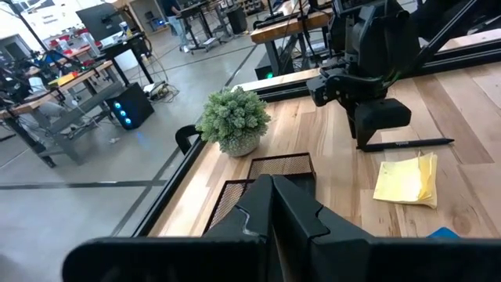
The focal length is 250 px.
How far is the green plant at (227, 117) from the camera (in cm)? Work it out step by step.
Physical span ~ 13.0 cm
Edges: (204, 108), (265, 132)
Apparent span = sqrt((265 - 204)**2 + (132 - 108)**2) = 66 px
Depth = focal length * physical span / apparent span = 250 * 13.0 / 66 = 49.2 cm
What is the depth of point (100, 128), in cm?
391.4
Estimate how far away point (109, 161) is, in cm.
285.6
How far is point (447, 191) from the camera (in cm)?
32.9
